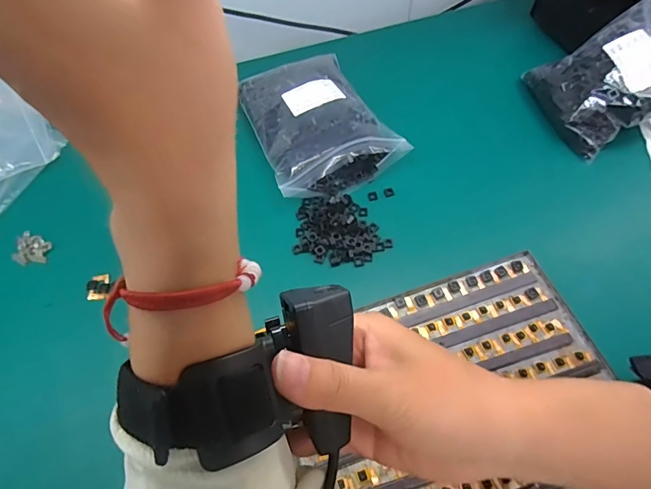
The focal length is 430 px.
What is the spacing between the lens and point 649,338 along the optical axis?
44.0 cm

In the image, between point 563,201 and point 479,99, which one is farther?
point 479,99

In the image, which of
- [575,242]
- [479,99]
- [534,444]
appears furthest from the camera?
[479,99]

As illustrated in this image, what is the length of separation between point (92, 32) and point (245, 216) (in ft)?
1.08

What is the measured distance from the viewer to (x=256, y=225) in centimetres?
44.5

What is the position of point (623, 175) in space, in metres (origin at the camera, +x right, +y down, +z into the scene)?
(0.308, -0.071, 0.449)

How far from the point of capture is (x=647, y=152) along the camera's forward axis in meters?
0.46

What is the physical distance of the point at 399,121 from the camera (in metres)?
0.62

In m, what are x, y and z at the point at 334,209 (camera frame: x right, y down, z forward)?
(0.009, -0.034, 0.428)

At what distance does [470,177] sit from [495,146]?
0.05 meters

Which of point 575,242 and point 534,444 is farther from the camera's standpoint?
point 575,242

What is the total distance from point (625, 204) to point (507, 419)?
0.35 m

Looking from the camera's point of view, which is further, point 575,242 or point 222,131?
point 575,242

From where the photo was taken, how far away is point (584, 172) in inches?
18.28

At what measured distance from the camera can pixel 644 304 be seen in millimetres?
439

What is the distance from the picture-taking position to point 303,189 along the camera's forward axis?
42.9cm

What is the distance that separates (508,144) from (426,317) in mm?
279

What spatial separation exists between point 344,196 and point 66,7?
33.4cm

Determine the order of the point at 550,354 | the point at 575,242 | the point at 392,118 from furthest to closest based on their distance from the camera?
1. the point at 392,118
2. the point at 575,242
3. the point at 550,354

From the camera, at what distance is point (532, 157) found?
0.51m

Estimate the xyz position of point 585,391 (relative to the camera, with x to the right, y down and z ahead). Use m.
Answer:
(0.122, 0.069, 0.204)

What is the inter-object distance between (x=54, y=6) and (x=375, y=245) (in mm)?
324

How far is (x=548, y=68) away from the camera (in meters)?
0.48
